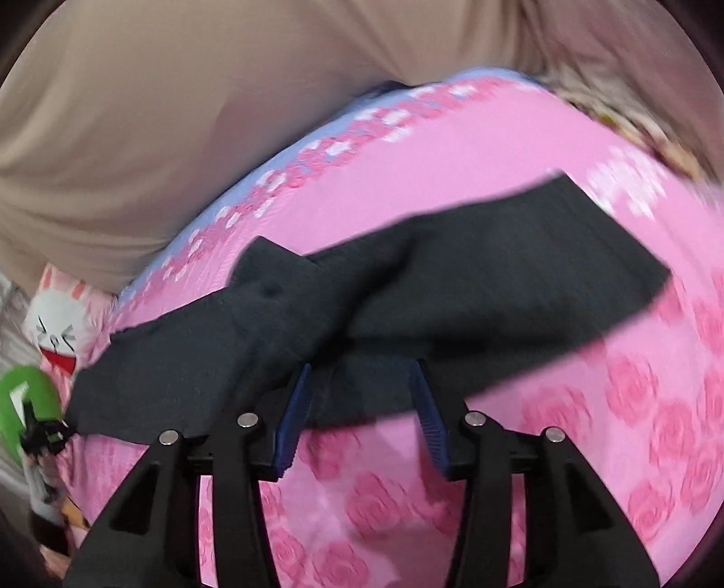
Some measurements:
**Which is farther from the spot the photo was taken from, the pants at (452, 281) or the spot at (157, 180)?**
the spot at (157, 180)

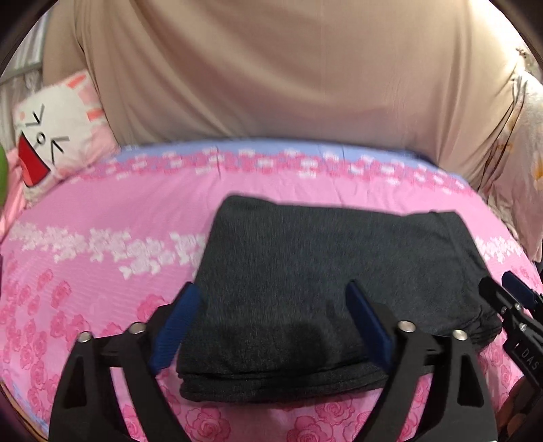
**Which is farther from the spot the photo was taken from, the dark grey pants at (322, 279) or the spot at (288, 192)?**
the spot at (288, 192)

